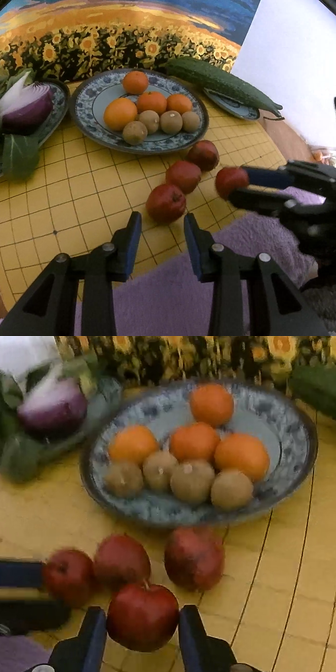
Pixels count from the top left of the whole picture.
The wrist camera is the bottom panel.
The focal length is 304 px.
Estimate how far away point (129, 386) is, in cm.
33.0
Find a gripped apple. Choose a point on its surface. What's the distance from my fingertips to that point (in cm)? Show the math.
Where the fingertips would meet: pixel (146, 619), depth ~ 12.9 cm
Gripped apple: pixel (144, 617), depth ~ 11.5 cm
Forward = object depth - fingertip depth = 11.5 - 12.9 = -1.4 cm
Right of the fingertips ~ -0.1 cm
Down from the fingertips ~ -0.4 cm
Total distance = sqrt(forward**2 + right**2 + down**2) = sqrt((-1.4)**2 + (-0.1)**2 + (-0.4)**2) = 1.5 cm
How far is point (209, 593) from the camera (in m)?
0.156
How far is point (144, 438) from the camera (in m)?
0.197
